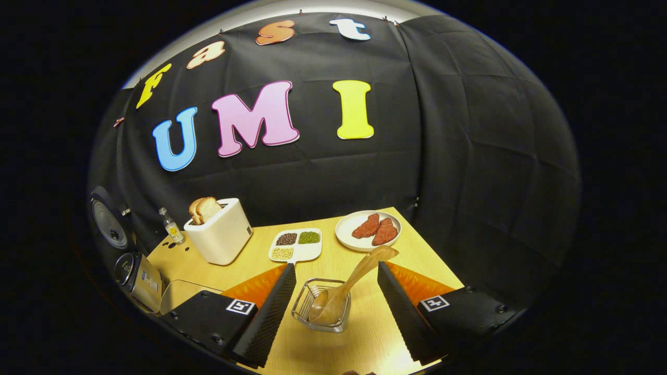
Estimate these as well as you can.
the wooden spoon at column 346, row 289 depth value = 199mm
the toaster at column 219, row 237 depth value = 371mm
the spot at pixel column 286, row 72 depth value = 505mm
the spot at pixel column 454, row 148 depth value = 611mm
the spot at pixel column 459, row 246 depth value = 644mm
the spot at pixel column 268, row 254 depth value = 444mm
